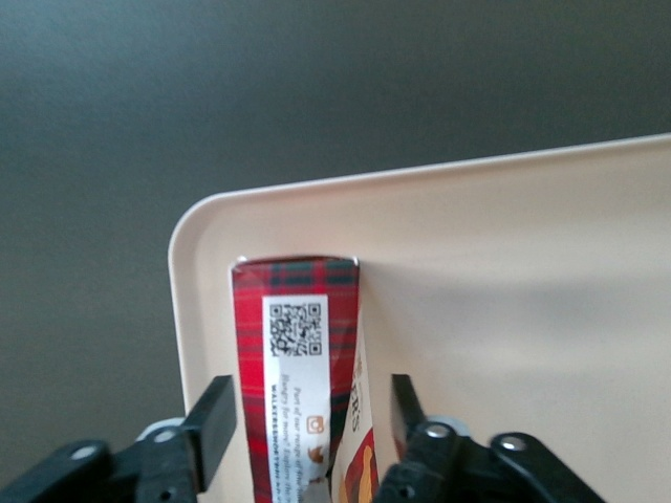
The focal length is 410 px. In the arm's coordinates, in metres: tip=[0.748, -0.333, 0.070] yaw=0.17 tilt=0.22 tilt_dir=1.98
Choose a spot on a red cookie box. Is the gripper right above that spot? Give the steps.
Red cookie box: pixel (297, 346)
Spot straight below the gripper: (308, 387)
Gap right in the image ≈ 0.004 m
Gap up in the image ≈ 0.026 m
Image right, in the arm's axes = (cos(yaw), sin(yaw)) = (cos(0.17), sin(0.17)) = (0.986, 0.169)
Image up, in the arm's axes = (-sin(yaw), cos(yaw)) = (-0.169, 0.986)
Move = gap right × image right + gap up × image up = 0.004 × (0.986, 0.169) + 0.026 × (-0.169, 0.986) = (0.000, 0.026) m
New position = tip + move = (0.748, -0.333) + (0.000, 0.026) = (0.748, -0.307) m
Length of the move = √(0.000² + 0.026²) = 0.026 m
Lined up (within 0.02 m)? 0.026 ≥ 0.02, so no
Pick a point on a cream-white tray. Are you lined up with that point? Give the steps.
Cream-white tray: pixel (502, 262)
Spot straight below the gripper: (308, 387)
Gap right in the image ≈ 0.099 m
Gap up in the image ≈ 0.051 m
Image right, in the arm's axes = (cos(yaw), sin(yaw)) = (cos(0.17), sin(0.17)) = (0.986, 0.169)
Image up, in the arm's axes = (-sin(yaw), cos(yaw)) = (-0.169, 0.986)
Move = gap right × image right + gap up × image up = 0.099 × (0.986, 0.169) + 0.051 × (-0.169, 0.986) = (0.089, 0.067) m
New position = tip + move = (0.748, -0.333) + (0.089, 0.067) = (0.837, -0.266) m
Length of the move = √(0.089² + 0.067²) = 0.111 m
Lined up (within 0.02 m)? 0.111 ≥ 0.02, so no
